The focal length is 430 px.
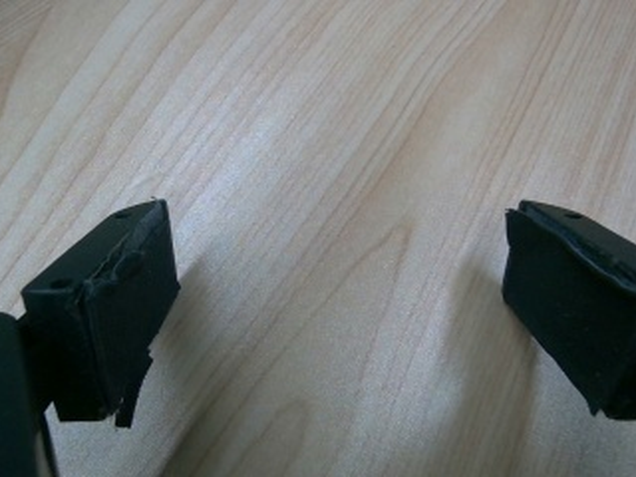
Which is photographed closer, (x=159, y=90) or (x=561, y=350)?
(x=561, y=350)

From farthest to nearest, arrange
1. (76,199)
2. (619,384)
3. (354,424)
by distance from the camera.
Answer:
(76,199) > (354,424) > (619,384)

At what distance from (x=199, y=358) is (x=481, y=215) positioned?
0.076 meters

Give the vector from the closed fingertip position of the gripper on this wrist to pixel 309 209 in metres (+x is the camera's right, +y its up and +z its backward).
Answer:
(-0.010, 0.009, 0.002)

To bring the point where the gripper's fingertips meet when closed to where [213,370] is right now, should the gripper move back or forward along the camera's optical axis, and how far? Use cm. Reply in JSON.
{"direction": "back", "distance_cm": 1.9}

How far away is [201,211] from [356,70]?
2.48 inches

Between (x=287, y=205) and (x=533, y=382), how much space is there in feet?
0.226

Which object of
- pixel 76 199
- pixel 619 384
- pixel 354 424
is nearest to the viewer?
pixel 619 384

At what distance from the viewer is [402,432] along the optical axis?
8.8 centimetres

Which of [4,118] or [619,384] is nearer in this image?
[619,384]

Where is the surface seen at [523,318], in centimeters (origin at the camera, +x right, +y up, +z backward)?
(4.3, -1.7, -9.2)

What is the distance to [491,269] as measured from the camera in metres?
0.104

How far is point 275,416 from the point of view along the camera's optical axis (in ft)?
0.293

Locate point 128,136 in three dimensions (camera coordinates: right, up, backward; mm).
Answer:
(-52, 28, -118)

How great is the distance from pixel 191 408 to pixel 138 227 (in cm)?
4.0

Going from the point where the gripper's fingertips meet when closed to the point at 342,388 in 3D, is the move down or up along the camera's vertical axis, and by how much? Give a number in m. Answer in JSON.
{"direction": "down", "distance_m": 0.030}

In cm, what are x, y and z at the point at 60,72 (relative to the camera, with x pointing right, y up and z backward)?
(-7.7, 5.0, -12.7)

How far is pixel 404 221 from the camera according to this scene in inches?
4.27

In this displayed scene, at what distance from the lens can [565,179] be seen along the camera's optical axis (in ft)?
0.376

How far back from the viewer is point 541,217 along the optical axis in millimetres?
80

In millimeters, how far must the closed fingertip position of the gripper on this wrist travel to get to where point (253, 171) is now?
32

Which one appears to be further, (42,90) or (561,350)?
(42,90)

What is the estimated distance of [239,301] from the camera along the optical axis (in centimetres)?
9.9

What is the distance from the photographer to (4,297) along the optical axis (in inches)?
3.88

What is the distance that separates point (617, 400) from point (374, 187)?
67 mm

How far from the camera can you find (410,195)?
0.366ft

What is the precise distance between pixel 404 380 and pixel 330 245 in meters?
0.035
